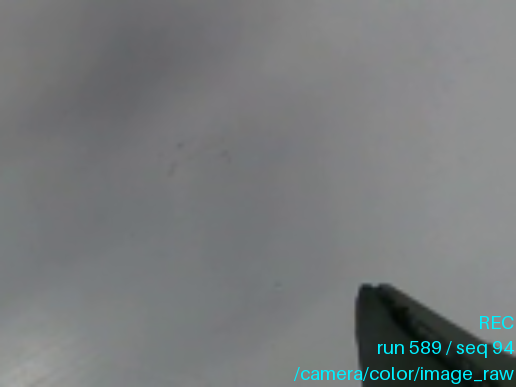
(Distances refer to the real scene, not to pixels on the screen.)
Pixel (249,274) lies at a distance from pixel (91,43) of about 0.109 m.
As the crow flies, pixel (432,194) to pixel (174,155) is 0.116 m.
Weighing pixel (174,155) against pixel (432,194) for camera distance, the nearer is pixel (174,155).
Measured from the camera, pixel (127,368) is 0.292 m away.
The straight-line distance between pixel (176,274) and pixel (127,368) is 0.041 m.
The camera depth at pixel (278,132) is 0.306 m.
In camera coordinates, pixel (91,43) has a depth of 0.273 m.
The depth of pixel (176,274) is 0.296 m.
